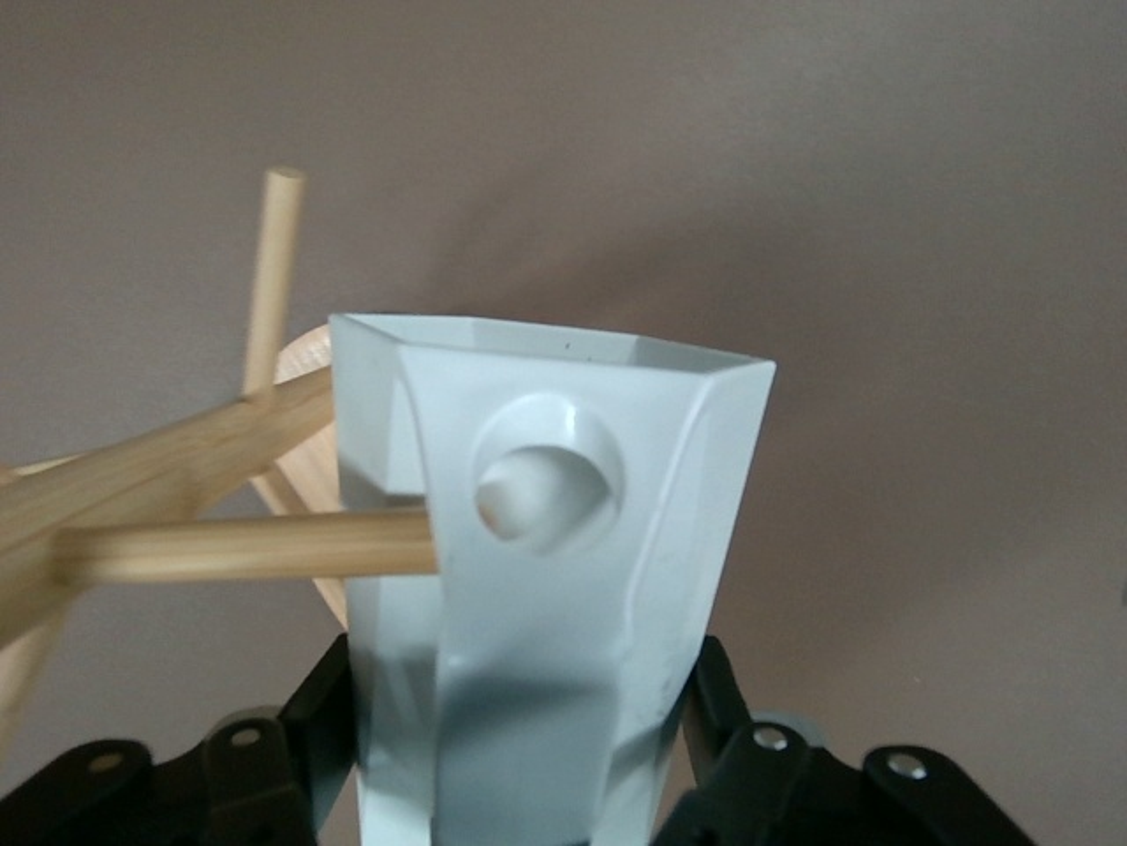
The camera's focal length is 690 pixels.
Whats the length of the rack peg located at column 266, row 549
(in cm) Roughly is fine. Digits only.
=> 6
For this image, determine the depth of the rack peg located at column 266, row 549. (in cm) Roughly is fine. Digits only.
=> 11
